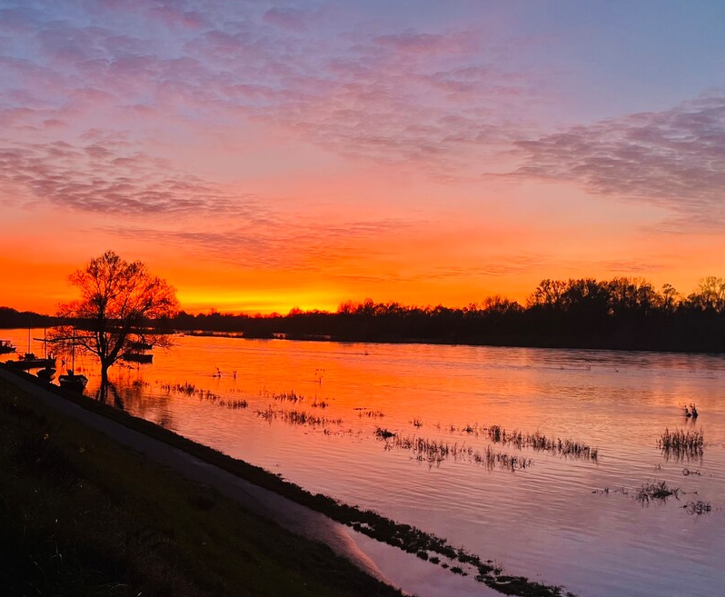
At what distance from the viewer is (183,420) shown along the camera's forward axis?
153 ft

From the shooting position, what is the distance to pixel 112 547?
7582mm

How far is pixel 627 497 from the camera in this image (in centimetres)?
3036

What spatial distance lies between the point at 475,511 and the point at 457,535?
11.1 feet

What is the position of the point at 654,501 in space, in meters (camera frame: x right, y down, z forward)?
(11.95, 8.40, 29.77)

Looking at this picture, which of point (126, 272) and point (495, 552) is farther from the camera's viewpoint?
point (126, 272)

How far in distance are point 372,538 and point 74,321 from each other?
59.4m

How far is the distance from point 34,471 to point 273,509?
13.8 meters

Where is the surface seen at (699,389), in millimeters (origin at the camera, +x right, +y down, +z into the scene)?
(35040, 9631, 76287)

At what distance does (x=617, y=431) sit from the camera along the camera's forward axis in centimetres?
4788

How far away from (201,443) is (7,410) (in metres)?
21.3

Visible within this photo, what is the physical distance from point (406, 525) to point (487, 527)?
309 cm

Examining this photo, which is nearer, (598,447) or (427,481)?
(427,481)

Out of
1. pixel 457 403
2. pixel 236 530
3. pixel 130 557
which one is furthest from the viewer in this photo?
pixel 457 403

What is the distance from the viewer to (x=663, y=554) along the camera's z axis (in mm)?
23368

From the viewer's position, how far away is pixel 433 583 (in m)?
19.3

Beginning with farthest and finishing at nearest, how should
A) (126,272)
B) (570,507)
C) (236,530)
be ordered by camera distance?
(126,272) → (570,507) → (236,530)

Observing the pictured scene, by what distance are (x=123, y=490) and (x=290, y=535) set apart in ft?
24.4

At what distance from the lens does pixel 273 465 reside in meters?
33.7

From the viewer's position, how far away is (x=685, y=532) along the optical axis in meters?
25.8

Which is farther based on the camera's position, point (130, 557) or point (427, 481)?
point (427, 481)

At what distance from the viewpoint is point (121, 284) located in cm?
7549

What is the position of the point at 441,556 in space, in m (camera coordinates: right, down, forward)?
(2.38, 8.03, 21.68)
